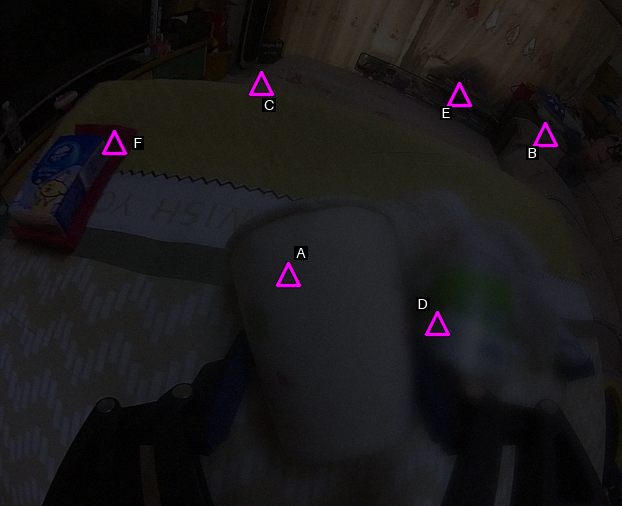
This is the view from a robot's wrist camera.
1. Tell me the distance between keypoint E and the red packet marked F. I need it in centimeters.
253.3
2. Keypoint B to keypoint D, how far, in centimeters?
223.2
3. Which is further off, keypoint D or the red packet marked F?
red packet marked F
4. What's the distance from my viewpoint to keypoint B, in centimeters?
134.2
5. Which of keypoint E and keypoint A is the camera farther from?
keypoint E
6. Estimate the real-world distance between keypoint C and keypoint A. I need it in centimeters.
170.3
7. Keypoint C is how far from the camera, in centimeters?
142.2
